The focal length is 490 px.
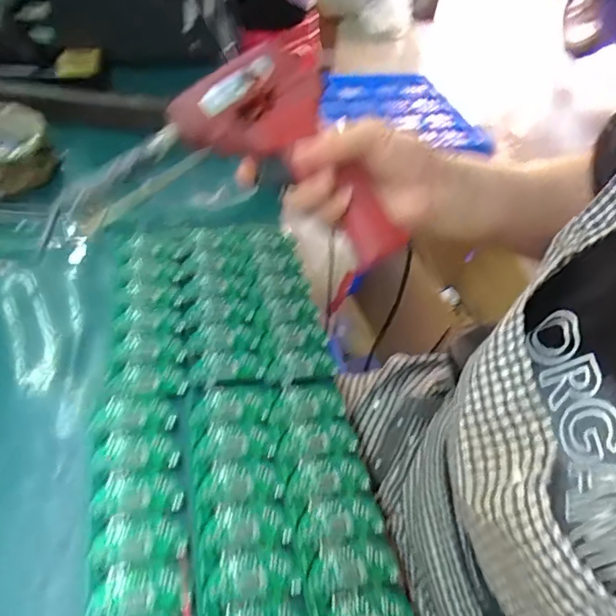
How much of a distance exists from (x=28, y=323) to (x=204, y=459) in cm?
16.0

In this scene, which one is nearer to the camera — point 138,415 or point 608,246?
point 608,246

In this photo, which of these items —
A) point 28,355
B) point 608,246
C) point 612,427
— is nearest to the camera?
point 612,427

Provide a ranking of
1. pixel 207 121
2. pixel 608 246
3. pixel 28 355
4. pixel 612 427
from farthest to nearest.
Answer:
1. pixel 28 355
2. pixel 207 121
3. pixel 608 246
4. pixel 612 427

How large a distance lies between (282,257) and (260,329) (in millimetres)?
74

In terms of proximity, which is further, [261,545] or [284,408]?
[284,408]

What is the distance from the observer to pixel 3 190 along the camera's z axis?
0.41m

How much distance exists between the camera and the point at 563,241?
0.28 m

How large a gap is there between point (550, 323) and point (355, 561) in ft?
0.53

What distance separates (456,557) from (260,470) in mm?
154

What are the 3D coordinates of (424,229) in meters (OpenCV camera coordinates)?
(0.077, -0.051, 0.325)

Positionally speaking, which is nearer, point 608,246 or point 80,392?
point 608,246

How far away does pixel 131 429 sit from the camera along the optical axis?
0.29 meters

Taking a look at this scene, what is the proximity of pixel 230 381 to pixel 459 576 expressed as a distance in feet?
0.65

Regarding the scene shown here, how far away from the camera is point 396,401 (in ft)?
1.49

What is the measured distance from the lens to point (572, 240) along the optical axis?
0.27m

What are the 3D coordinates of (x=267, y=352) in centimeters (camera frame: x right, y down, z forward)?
(-2.8, 3.1, 34.0)

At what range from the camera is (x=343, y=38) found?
2.21 meters

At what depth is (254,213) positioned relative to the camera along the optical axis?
1.434 ft

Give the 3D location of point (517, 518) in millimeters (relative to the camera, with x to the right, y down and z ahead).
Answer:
(89, 89, 209)

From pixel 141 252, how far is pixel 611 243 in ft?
1.02

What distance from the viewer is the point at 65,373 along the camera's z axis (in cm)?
31.4

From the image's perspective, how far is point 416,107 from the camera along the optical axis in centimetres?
135.2
